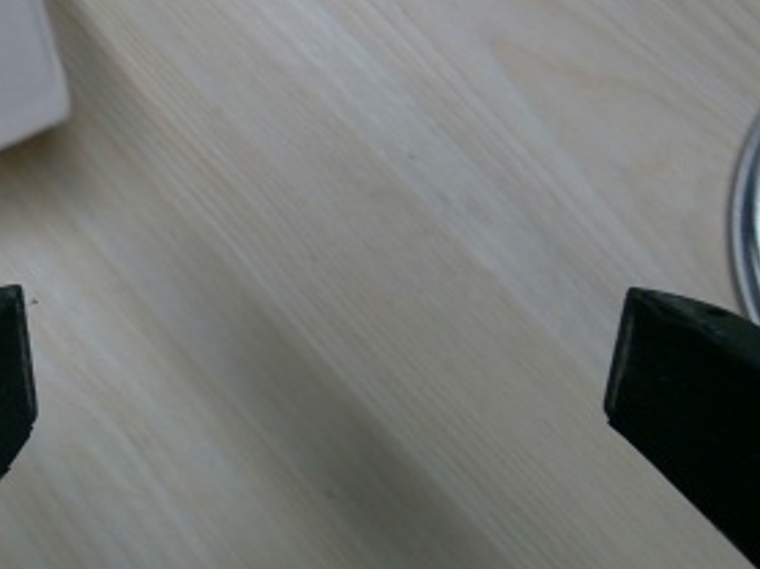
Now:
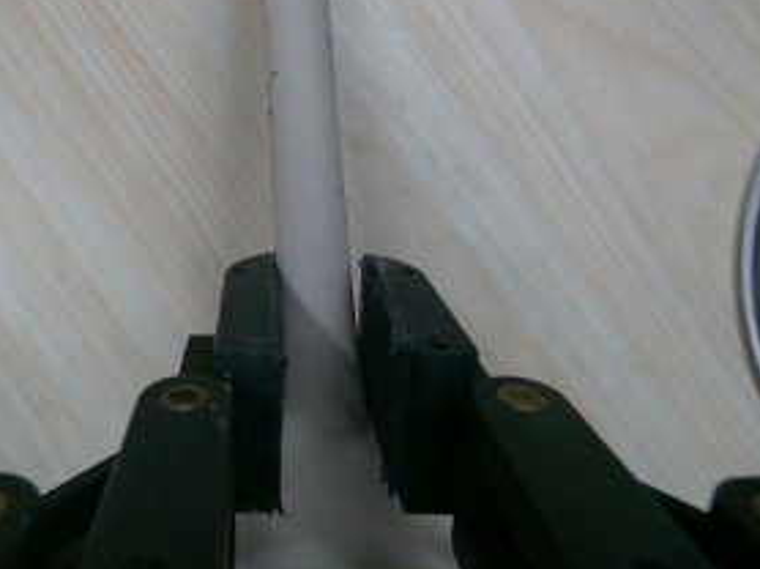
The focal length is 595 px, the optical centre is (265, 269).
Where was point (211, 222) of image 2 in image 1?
[264, 274]
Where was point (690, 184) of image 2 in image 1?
[677, 194]
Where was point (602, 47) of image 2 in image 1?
[581, 86]
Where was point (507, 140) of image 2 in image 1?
[507, 176]
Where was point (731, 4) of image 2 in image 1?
[692, 33]
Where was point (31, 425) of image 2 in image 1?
[134, 458]
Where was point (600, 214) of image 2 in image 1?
[598, 229]
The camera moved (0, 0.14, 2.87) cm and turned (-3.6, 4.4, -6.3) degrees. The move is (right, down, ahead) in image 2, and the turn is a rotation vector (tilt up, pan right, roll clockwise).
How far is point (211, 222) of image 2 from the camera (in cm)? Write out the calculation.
Match in image 1: (264, 274)
Lens distortion: small
With the camera's turn undone = (264, 274) rotated by (3.6, -4.4, 6.3) degrees = (220, 234)
Parallax in y = 234 - 222 = 12 px
Pixels from centre = 234 - 269 = -35 px
Depth = (focal length * move down - pixels from centre * move ahead) / parallax = (595 * 0.14 - (-35) * 2.87) / 12 = (83.3 - (-100.45)) / 12 = 183.75 / 12 = 15.3 cm
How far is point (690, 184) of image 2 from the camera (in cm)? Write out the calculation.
Match in image 1: (677, 194)
Lens distortion: small
With the camera's turn undone = (677, 194) rotated by (3.6, -4.4, 6.3) degrees = (623, 202)
Parallax in x = 623 - 690 = -67 px
Pixels from centre = 623 - 265 = 358 px
Depth = (focal length * move right - pixels from centre * move ahead) / parallax = (595 * 0 - 358 * 2.87) / (-67) = (0 - 1027.46) / (-67) = -1027.46 / (-67) = 15.3 cm
